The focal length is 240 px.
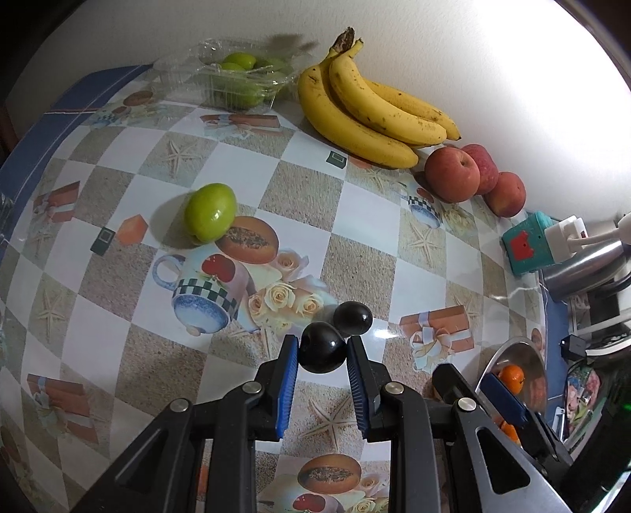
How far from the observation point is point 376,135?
228mm

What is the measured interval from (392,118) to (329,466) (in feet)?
1.086

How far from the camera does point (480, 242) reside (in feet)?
0.906

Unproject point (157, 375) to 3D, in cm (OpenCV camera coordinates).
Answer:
(-11.6, 7.0, 13.5)

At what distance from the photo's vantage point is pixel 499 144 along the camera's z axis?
0.932 feet

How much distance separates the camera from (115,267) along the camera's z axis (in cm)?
14.5

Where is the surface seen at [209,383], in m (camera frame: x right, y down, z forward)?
(-0.078, 0.074, 0.146)

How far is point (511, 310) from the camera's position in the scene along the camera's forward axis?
0.859 ft

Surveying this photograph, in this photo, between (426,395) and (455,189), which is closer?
(426,395)

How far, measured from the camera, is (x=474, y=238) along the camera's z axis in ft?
0.896

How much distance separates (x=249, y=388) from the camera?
7.5 cm

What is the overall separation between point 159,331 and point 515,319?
415mm

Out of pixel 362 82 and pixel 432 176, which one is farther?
pixel 432 176

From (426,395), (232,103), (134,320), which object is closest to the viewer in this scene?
(134,320)

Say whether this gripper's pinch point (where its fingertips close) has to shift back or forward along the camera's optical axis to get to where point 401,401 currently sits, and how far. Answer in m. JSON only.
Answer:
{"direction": "back", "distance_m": 0.063}

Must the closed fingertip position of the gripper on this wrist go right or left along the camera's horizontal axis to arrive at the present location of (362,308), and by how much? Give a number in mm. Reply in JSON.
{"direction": "right", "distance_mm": 31}

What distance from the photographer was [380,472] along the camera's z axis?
0.156 m

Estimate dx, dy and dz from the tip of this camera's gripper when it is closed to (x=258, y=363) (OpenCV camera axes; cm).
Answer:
(-4.4, 2.6, 3.1)

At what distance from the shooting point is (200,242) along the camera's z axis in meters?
0.157

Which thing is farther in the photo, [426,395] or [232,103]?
[232,103]

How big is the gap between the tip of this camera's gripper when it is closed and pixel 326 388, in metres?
0.062

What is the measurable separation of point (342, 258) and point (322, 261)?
1.8cm

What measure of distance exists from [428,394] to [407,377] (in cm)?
3.2

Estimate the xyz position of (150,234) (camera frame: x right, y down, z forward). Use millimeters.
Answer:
(-139, -36, 162)

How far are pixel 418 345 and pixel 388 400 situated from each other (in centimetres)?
14.7

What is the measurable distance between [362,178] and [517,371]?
289 millimetres

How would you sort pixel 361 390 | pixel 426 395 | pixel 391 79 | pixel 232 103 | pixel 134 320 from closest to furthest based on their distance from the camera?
pixel 361 390 < pixel 134 320 < pixel 426 395 < pixel 232 103 < pixel 391 79
